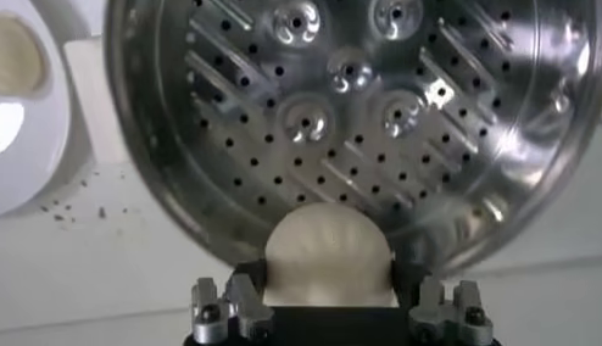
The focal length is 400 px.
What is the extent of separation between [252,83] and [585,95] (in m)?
0.223

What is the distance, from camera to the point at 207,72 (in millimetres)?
300

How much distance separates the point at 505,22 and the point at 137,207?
438 mm

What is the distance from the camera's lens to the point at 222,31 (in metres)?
0.291

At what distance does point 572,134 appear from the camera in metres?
0.251

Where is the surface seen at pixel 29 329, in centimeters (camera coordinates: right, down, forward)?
(-37.6, 21.7, 55.6)

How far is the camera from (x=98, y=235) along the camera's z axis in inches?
20.10

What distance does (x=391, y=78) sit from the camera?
0.302 metres

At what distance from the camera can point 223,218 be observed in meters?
0.303

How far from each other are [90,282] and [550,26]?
57.9 centimetres

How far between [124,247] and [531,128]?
475 mm

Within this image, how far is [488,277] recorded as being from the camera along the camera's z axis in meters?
0.526

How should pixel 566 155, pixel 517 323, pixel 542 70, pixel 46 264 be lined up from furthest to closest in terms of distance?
pixel 46 264
pixel 517 323
pixel 542 70
pixel 566 155

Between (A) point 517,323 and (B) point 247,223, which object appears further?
(A) point 517,323

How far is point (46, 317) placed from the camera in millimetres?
552

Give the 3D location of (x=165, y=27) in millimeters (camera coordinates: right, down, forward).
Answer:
(-96, -103, 285)

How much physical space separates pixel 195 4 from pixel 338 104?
12.5 cm

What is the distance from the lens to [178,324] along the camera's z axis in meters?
0.513

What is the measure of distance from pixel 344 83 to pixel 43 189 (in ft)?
1.321

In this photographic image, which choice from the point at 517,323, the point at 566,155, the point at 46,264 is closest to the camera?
the point at 566,155

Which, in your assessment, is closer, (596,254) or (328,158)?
(328,158)

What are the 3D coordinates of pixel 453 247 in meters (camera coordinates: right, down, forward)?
(0.108, 0.053, 0.277)
